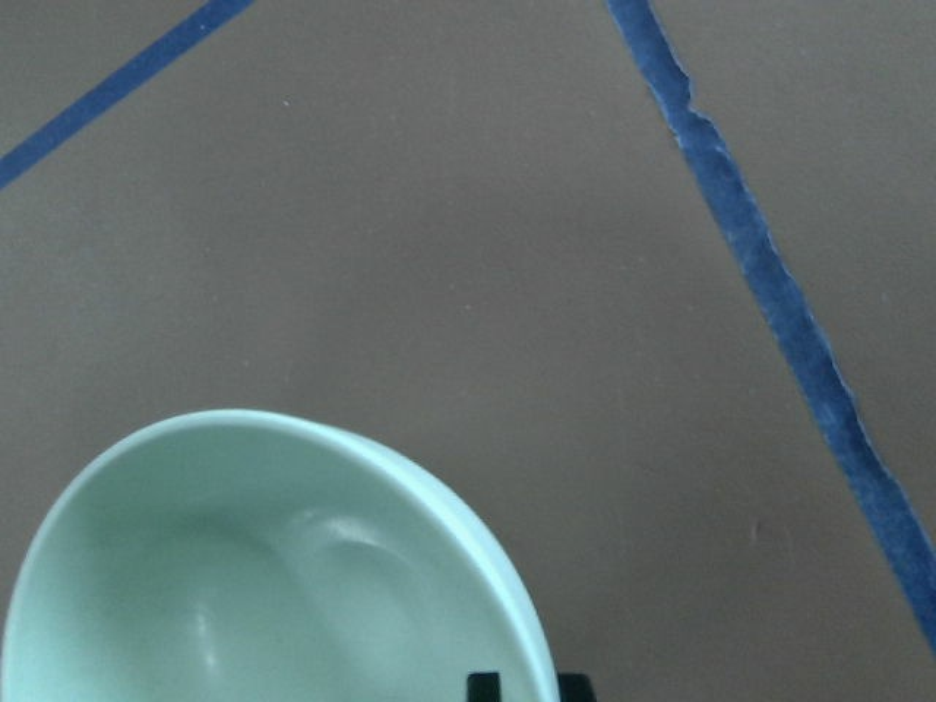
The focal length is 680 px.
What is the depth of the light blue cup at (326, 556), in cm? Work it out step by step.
Actual size ≈ 12.0 cm
Edge pixels: (28, 556), (505, 556)
Size in the image = 505 - 28 = 477 px
Distance = focal length × actual size / size in the image = 680 × 12.0 / 477 = 17.1 cm
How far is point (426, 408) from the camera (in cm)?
19.1
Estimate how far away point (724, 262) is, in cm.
16.7
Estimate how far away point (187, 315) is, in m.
0.22
